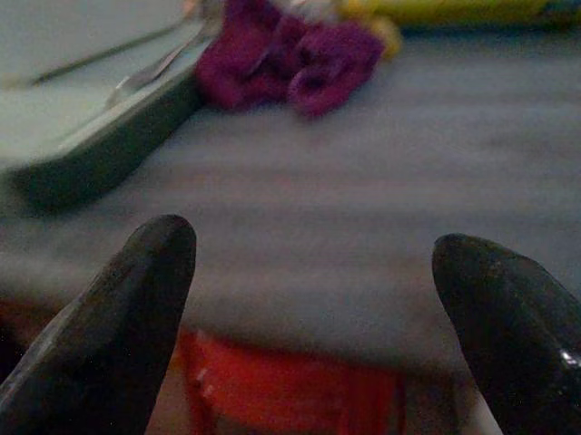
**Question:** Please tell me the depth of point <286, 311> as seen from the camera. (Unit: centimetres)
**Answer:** 11.0

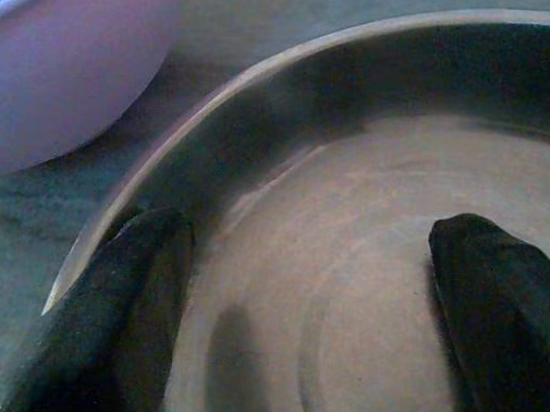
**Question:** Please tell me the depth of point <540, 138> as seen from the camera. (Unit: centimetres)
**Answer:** 11.7

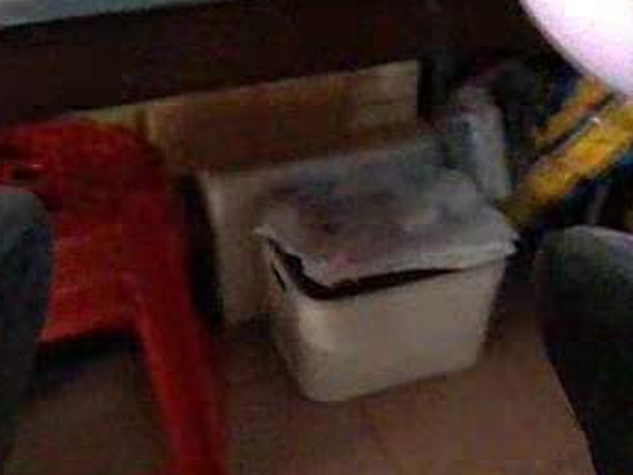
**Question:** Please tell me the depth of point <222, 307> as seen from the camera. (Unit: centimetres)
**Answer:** 115.3

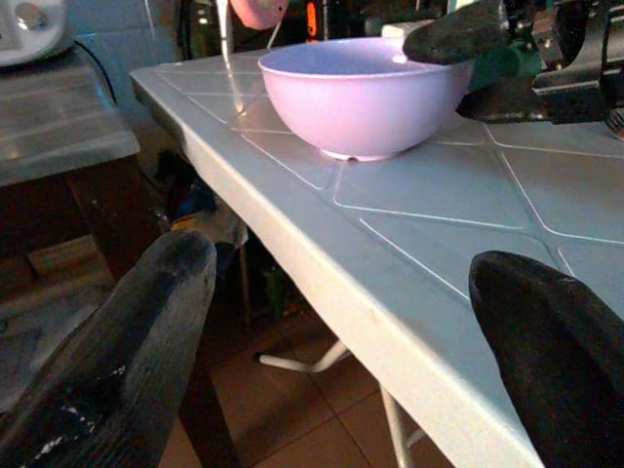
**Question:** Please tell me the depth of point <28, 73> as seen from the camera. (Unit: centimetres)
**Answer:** 55.3

